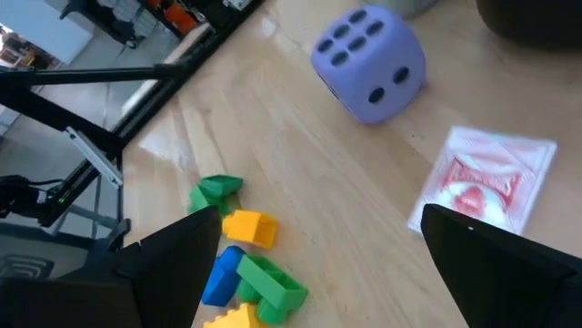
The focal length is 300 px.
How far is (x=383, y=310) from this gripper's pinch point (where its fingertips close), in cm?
15.8

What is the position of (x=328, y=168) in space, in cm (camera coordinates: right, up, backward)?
(3.9, -0.2, -31.1)

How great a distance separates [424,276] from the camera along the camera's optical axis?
0.217 metres

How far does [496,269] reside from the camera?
0.071 meters

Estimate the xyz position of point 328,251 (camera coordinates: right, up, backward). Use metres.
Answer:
(0.034, -0.078, -0.270)

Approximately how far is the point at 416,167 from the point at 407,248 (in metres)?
0.071

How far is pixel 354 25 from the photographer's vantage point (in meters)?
0.265

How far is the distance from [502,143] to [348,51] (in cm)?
13.9

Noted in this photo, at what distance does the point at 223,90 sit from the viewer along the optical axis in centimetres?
51.1

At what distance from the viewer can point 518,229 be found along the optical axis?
0.608 feet

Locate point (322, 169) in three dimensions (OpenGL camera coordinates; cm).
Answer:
(3.2, -0.4, -31.5)

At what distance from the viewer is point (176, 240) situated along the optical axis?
75 millimetres

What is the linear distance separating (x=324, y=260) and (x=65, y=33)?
5.166 meters

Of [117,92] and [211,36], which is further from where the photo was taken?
[117,92]

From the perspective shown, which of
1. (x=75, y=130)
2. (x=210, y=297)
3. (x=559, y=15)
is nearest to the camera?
(x=559, y=15)

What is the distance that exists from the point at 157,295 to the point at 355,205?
0.228 meters

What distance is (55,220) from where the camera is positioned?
685mm

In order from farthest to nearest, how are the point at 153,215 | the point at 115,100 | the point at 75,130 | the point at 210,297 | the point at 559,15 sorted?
the point at 115,100 > the point at 75,130 > the point at 153,215 > the point at 210,297 > the point at 559,15

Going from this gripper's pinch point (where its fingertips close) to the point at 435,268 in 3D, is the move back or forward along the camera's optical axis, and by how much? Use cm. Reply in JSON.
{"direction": "forward", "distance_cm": 10.7}

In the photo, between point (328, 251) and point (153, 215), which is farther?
point (153, 215)

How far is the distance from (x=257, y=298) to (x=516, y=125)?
26.0 centimetres

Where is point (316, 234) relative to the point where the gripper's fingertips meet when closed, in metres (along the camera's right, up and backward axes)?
(0.013, -0.048, -0.177)

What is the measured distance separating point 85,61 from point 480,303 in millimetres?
5980

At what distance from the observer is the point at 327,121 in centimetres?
34.1

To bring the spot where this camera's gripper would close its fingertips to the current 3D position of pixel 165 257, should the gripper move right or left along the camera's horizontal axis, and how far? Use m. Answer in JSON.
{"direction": "left", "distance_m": 0.040}

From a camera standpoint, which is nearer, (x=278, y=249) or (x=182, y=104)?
(x=278, y=249)

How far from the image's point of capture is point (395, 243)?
9.45 inches
